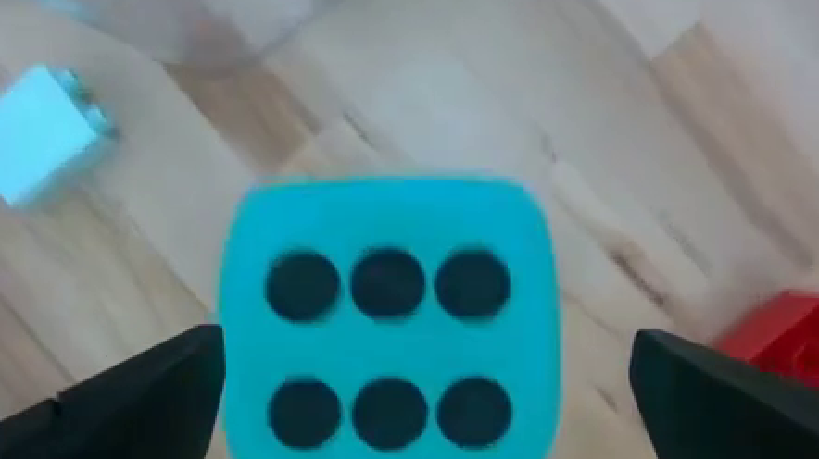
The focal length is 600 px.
In the camera view, is neither 'the gripper is left of the red brick at x=795, y=343' nor 'the red brick at x=795, y=343 is right of the gripper' false?
yes
To set a block down between the cyan die at x=390, y=343 and the red brick at x=795, y=343 in the image, which side of the cyan die at x=390, y=343 should it go on, right or left?
right
